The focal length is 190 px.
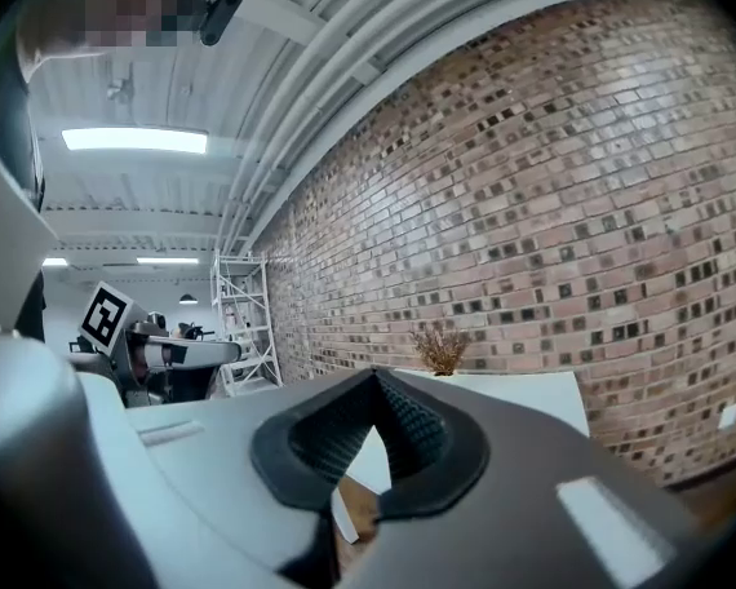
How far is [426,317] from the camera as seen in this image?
0.88 m

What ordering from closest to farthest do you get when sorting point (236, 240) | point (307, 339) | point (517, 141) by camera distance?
point (517, 141) < point (307, 339) < point (236, 240)

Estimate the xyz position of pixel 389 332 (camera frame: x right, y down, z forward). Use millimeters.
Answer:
(113, 206, 1047)

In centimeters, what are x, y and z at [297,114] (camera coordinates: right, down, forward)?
(-52.0, -126.5, 102.8)

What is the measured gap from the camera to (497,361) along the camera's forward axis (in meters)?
0.67

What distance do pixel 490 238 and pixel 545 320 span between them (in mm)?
365

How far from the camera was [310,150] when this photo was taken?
151.1 cm

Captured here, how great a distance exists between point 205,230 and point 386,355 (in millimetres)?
3494

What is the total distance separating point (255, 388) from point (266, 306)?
1.21 meters

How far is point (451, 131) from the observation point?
0.68 metres

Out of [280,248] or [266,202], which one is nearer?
[280,248]

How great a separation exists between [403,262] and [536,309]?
605 mm

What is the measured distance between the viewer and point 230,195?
5.982 ft

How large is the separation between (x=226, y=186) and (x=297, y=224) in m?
1.58

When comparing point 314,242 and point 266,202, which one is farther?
point 266,202

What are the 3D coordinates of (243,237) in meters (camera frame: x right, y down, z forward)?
(-2.233, -0.982, 3.093)

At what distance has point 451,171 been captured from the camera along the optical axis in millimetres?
713

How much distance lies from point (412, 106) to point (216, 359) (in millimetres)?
1313

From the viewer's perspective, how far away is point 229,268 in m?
2.33

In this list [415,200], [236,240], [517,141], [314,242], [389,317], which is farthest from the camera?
[236,240]

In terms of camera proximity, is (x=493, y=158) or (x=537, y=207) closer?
(x=537, y=207)

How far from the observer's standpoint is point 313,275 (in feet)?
5.11

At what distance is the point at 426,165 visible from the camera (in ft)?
2.59
